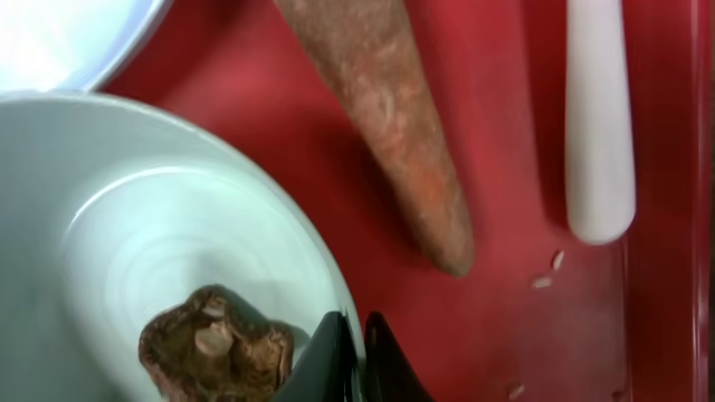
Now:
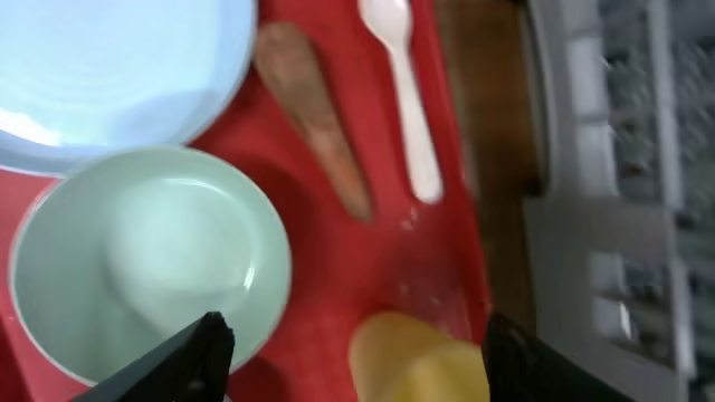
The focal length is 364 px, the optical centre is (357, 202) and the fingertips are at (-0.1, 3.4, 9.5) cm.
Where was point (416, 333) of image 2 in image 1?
out of view
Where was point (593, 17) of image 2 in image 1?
out of view
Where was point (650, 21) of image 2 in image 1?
out of view
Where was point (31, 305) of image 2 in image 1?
out of view
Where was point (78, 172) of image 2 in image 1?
out of view
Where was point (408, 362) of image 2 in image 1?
out of view
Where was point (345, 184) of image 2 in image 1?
[425, 204]
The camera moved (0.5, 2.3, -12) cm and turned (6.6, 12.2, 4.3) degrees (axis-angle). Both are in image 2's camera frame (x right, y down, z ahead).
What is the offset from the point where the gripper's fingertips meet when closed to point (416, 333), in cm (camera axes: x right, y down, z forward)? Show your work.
Match in image 1: out of view, so can't triangulate
Depth ≈ 20.0 cm
Right of the camera = (x − centre x) × depth / focal length = (416 − 357) × 20.0 / 364 = 3.2 cm
Down from the camera = (y − centre y) × depth / focal length = (333 − 202) × 20.0 / 364 = 7.2 cm
From the fingertips = (right, down, depth) − fingertips = (3.2, 7.2, 20.0) − (-0.1, 3.4, 9.5) = (3.3, 3.8, 10.5) cm
Between the fingers? no
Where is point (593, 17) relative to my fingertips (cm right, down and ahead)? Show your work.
Match in image 1: out of view, so can't triangulate
Depth ≈ 21.3 cm
Right of the camera ≈ 14.0 cm
Down from the camera ≈ -11.0 cm
From the fingertips = (right, down, depth) − fingertips = (14.0, -11.0, 21.3) − (-0.1, 3.4, 9.5) = (14.1, -14.4, 11.8) cm
Between the fingers? no
